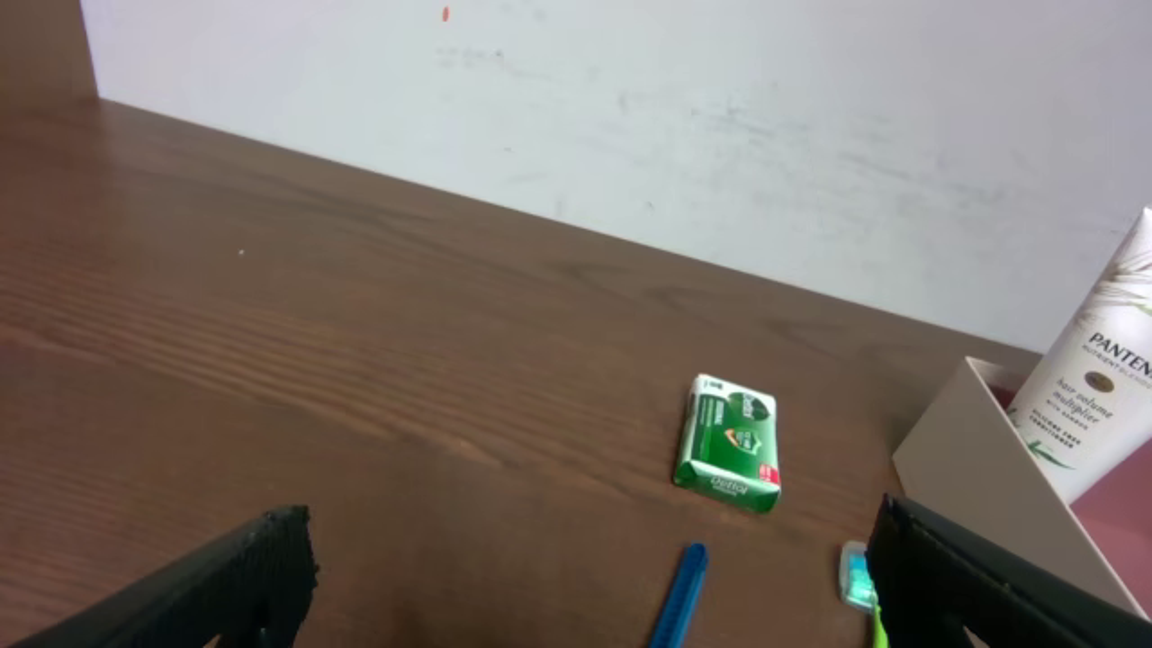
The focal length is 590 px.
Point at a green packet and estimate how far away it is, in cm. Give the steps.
Pixel: (726, 461)
Endpoints: (684, 430), (777, 456)
Span in pixels = √((777 - 684)² + (456 - 430)²) = 97 px
Physical span ≈ 5.6 cm
Distance = focal length × physical span / span in pixels = 590 × 5.6 / 97 = 34.1 cm
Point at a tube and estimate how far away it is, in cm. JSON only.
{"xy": [1082, 404], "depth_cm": 29.4}
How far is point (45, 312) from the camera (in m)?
0.338
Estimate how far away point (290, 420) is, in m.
0.315
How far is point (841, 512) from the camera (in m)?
0.357
